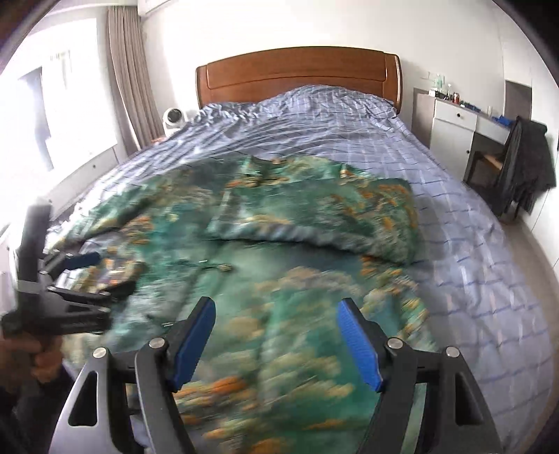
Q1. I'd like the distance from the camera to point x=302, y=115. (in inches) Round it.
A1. 46

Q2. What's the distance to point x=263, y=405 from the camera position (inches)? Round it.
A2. 5

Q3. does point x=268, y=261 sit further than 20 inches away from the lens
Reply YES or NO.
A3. NO

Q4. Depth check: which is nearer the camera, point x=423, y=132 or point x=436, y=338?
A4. point x=436, y=338

